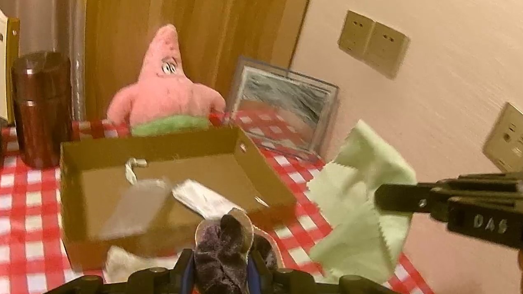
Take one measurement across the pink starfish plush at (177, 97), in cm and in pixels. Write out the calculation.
Actual span ≈ 16.0 cm
Endpoints: (140, 72), (208, 117)
Apparent span = sqrt((208 - 140)^2 + (117 - 72)^2) = 82 px
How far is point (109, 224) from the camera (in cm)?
40.8
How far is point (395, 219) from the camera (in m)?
0.196
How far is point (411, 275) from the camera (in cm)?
45.6
